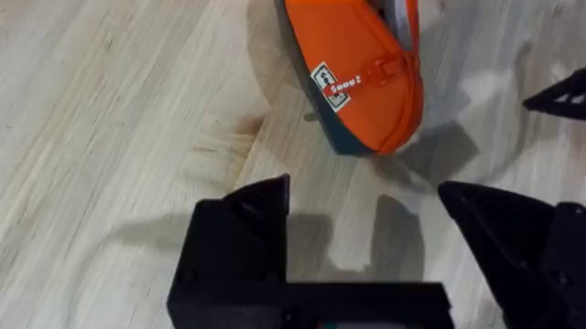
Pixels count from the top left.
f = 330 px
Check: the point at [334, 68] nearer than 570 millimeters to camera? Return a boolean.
true

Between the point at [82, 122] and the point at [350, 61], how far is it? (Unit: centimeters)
22.0 centimeters

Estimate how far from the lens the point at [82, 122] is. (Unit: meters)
0.273 meters

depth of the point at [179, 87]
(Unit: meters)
0.293 meters

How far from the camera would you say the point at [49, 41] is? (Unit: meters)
0.287 meters

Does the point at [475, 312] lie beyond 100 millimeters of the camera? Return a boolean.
true

